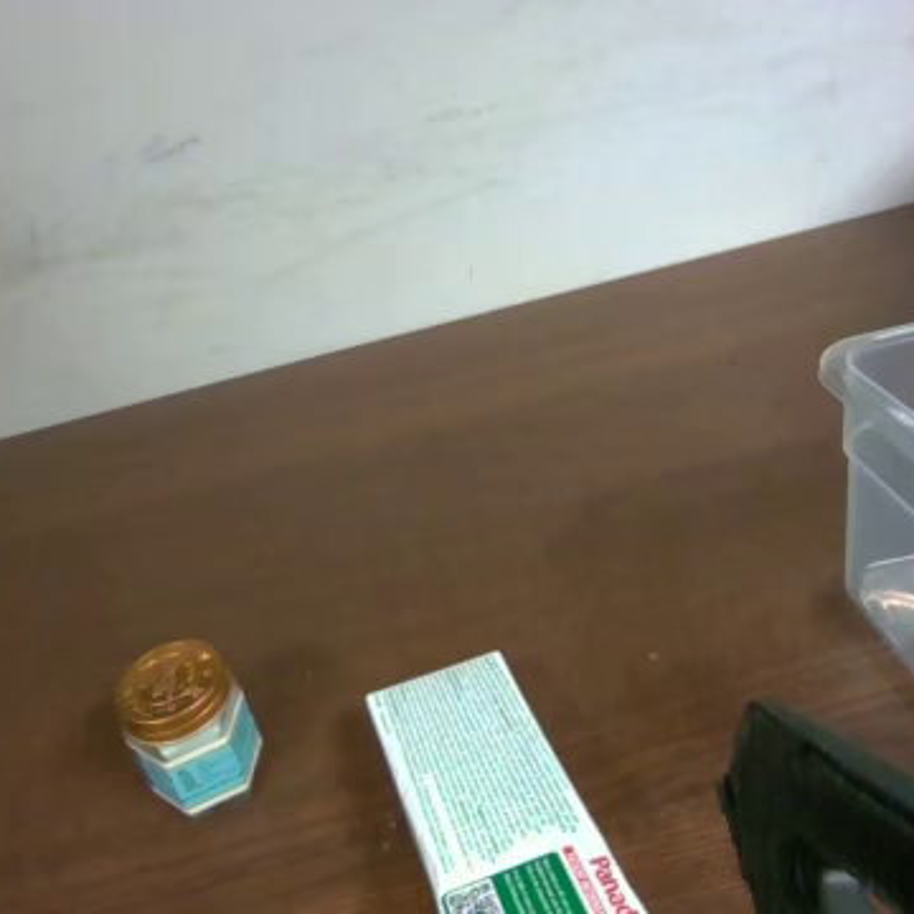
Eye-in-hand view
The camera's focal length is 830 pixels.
As viewed by the camera, the gripper fingers sit, relative to the box seen at column 519, row 859, on the left.
camera-frame move from the jar seen at column 191, row 735 to the gold lid seen at column 173, row 686: 0.3 in to the left, 0.6 in up and 0.3 in forward
The vertical direction in the picture that takes the box seen at column 519, row 859 to the gold lid is up.
